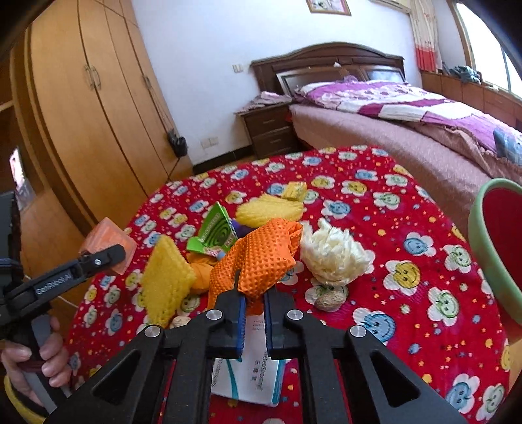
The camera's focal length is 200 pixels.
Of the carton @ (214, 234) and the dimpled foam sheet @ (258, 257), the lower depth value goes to the dimpled foam sheet.
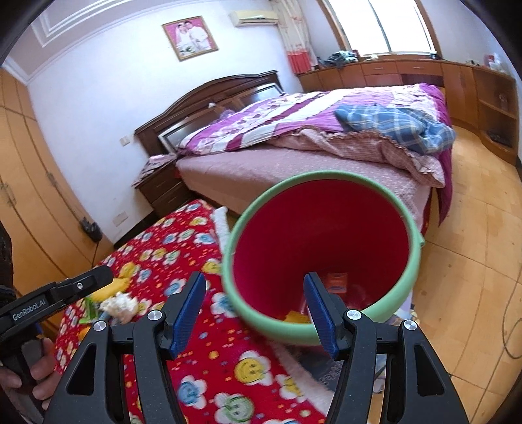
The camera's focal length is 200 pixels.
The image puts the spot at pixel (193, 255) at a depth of 0.315 m.
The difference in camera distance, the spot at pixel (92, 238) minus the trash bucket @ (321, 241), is 0.993 m.
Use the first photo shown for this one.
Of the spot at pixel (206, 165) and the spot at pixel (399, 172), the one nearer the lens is the spot at pixel (399, 172).
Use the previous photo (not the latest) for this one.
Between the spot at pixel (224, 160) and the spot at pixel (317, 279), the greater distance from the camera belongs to the spot at pixel (224, 160).
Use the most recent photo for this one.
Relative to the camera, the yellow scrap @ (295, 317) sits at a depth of 0.354 m.
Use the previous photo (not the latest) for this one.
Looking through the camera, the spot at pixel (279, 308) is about 0.085 m away.
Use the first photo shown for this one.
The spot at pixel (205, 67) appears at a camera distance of 1.461 m.
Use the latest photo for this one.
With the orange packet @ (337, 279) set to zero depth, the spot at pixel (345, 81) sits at 1.747 m.
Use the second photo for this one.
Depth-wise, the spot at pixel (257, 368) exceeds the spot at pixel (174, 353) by 0.087 m.
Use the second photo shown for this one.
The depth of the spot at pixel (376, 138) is 0.428 m.
